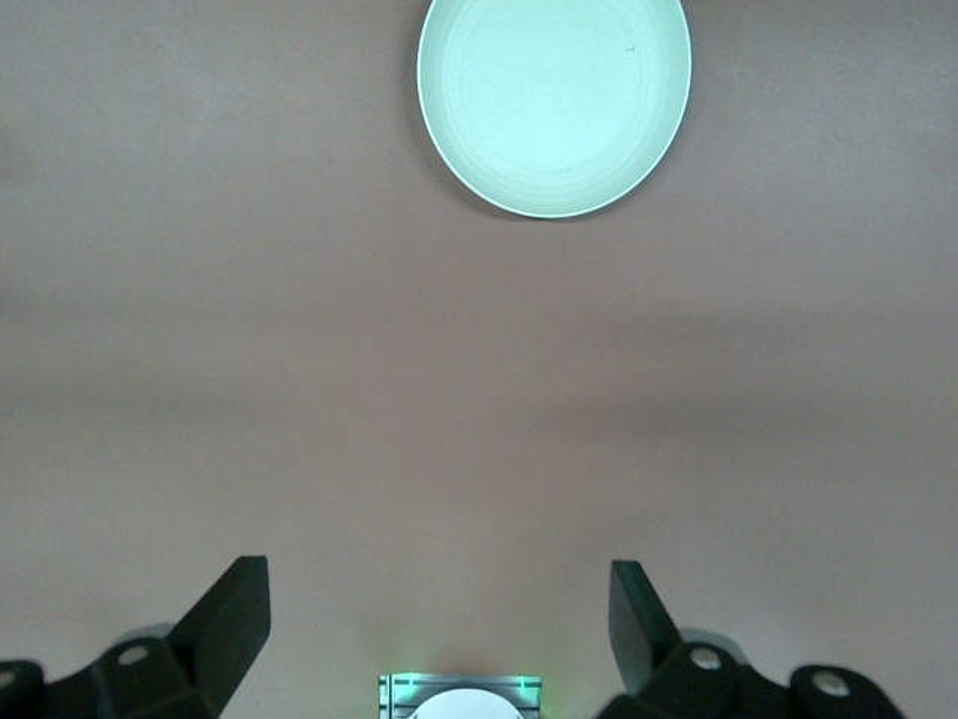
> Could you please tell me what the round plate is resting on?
A plain greyish surface
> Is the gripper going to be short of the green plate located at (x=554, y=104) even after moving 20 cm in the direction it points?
yes
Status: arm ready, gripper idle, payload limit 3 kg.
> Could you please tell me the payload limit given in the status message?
The payload limit is 3 kg.
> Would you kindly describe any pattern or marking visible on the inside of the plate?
It has faint concentric rings and a tiny dark mark.
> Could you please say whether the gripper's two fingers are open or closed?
The gripper's fingers are open, with a wide gap between them.
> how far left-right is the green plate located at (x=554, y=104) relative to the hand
7.7 cm right
